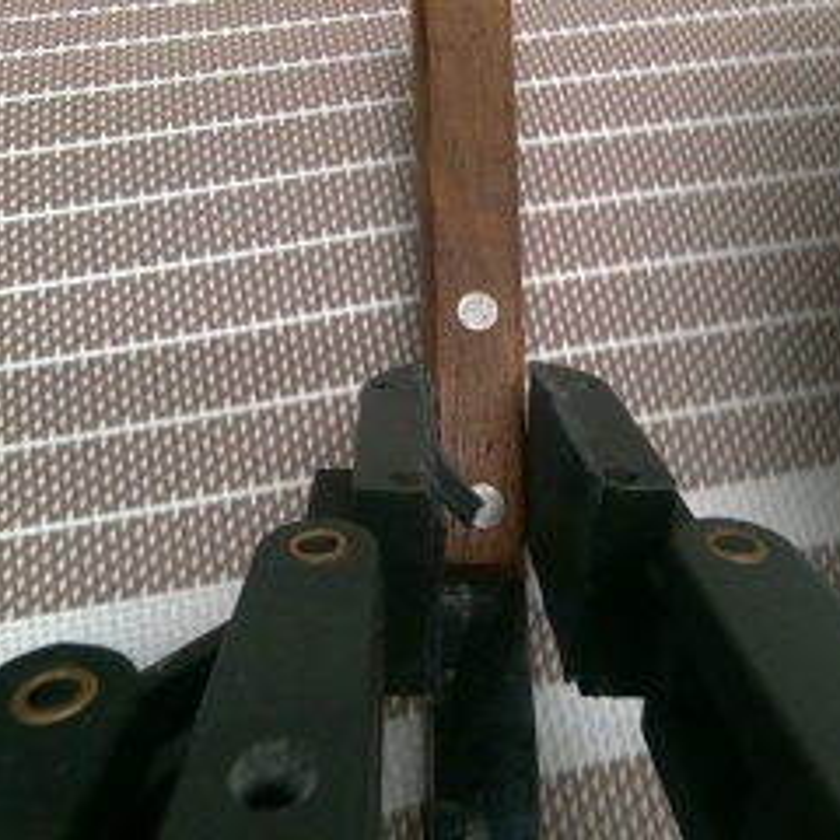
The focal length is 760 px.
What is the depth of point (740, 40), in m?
0.145
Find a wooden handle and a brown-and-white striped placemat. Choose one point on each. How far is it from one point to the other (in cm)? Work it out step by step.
Wooden handle: at (477, 78), depth ≈ 10.8 cm
Brown-and-white striped placemat: at (159, 225), depth ≈ 12.8 cm
Offset in the image plane ≈ 5.4 cm
Depth offset = 12.8 − 10.8 = 2.0 cm
Straight-line distance = √(offset in the image plane² + depth offset²) = √(5.4² + 2.0²) = 5.8 cm
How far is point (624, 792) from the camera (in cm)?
10.4
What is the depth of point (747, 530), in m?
0.075
